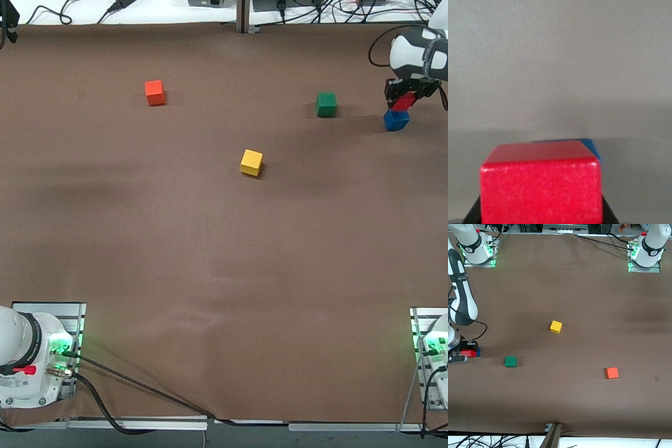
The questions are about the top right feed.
Measure the red block located at [540, 209] to the spot at pixel [485, 28], straight line. [centimetres] -> 15 centimeters.
Measure the spot at pixel [464, 31] to the spot at pixel [542, 157], straight line. [centimetres] -> 14 centimeters.
Measure the spot at pixel [491, 169] to the spot at pixel [470, 170], straight line. [centimetres] -> 13 centimeters.
Measure the spot at pixel [620, 64] to the spot at pixel [618, 151], straight line. [centimetres] -> 7 centimeters.
Find the depth of the red block located at [540, 209]. [centimetres] -> 12 centimeters.
I want to know how far the spot at pixel [542, 157] is from the camera. [centimetres] -> 13 centimeters.
